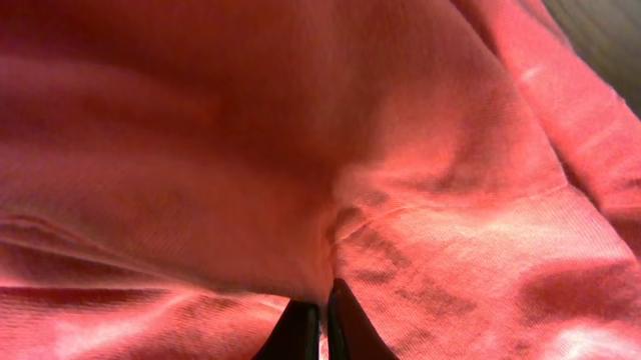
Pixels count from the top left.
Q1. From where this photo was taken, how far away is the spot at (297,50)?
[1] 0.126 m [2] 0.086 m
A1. [2] 0.086 m

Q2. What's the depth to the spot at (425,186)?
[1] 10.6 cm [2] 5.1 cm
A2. [1] 10.6 cm

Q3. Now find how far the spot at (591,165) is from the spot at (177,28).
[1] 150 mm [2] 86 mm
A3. [1] 150 mm

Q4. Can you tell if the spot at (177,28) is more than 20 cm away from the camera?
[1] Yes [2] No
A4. [2] No

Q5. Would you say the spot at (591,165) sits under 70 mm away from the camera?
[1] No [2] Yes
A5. [1] No

